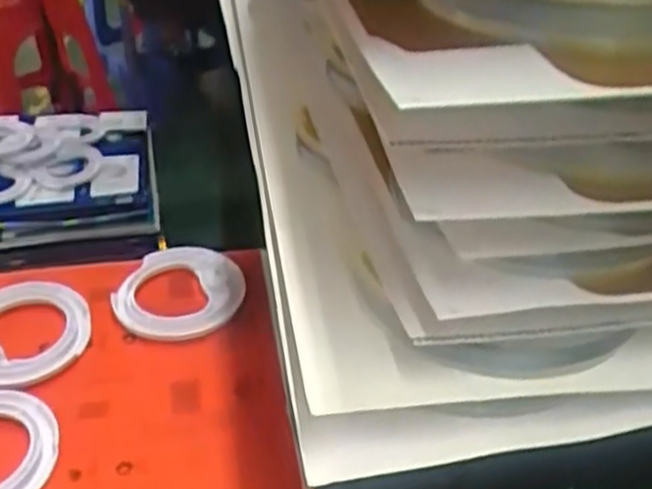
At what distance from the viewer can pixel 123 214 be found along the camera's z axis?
1.445 meters

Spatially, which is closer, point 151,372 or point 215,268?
point 151,372

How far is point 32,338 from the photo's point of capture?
0.730m

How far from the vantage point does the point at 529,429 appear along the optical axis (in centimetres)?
30.1

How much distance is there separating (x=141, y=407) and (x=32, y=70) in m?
1.554

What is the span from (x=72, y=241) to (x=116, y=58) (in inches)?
33.90

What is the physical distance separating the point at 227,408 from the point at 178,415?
4.3cm

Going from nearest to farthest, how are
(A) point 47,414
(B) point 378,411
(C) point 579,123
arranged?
(C) point 579,123 < (B) point 378,411 < (A) point 47,414

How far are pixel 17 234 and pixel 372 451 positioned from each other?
4.071ft

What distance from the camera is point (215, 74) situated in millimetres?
1990

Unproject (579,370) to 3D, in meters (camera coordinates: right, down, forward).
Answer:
(0.099, 0.050, 0.308)

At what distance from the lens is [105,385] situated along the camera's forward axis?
2.301ft

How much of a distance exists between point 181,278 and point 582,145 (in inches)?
24.52

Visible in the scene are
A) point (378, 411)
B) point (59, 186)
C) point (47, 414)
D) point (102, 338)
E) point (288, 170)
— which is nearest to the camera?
point (378, 411)

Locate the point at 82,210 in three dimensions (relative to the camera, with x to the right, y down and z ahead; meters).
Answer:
(-0.453, -0.063, 1.417)

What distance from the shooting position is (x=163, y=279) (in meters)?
0.814

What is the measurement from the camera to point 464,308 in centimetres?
27.2

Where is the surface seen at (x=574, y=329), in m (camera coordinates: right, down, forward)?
(0.095, 0.033, 0.300)

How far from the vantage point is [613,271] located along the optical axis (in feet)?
0.967

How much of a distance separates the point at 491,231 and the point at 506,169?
0.076ft

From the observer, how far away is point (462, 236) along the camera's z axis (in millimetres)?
259

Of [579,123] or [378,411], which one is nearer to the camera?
[579,123]

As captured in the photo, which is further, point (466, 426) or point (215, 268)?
point (215, 268)
